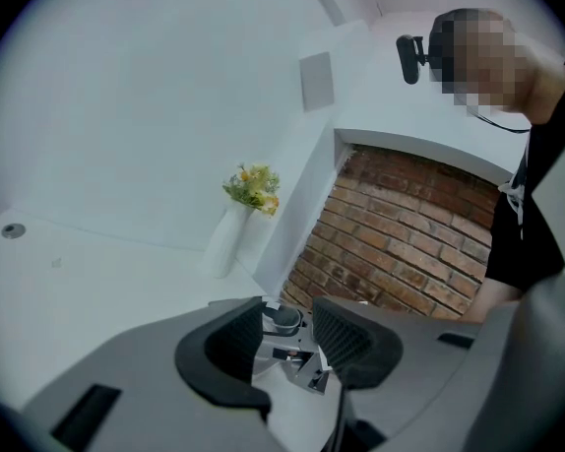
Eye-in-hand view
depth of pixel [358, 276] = 47.5 cm
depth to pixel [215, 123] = 37.0 cm
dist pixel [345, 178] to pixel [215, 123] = 53.0 cm
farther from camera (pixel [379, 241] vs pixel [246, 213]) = pixel [379, 241]
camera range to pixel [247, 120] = 42.9 cm
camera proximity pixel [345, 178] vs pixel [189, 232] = pixel [189, 232]
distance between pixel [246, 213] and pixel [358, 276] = 43.2 cm
